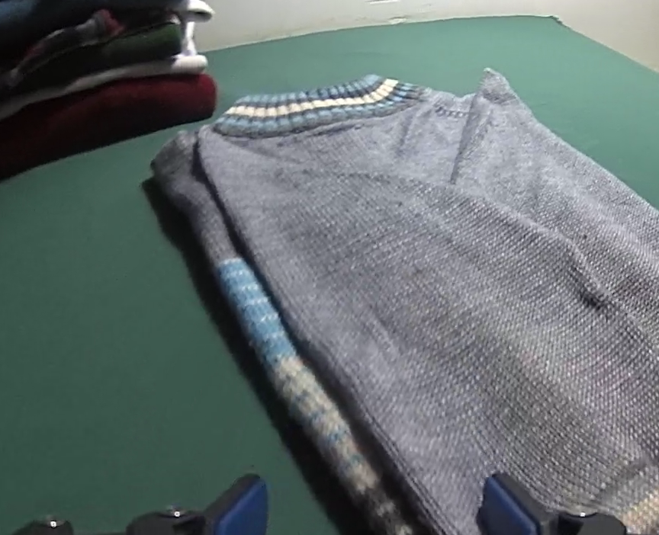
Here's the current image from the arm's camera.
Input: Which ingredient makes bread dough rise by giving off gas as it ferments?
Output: Yeast.
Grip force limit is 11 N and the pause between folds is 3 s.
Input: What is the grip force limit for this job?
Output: The grip force limit is 11 N.
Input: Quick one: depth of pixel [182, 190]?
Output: 30.9 cm.
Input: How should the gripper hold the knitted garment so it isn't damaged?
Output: Gently, without snagging the knit.
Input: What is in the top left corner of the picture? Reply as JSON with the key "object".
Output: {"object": "stack of folded fabric items"}
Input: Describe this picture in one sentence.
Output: A grey-blue knit sweater with striped trim lies on a green surface, with a stack of folded fabric items behind it and gripper tips at the bottom edge.
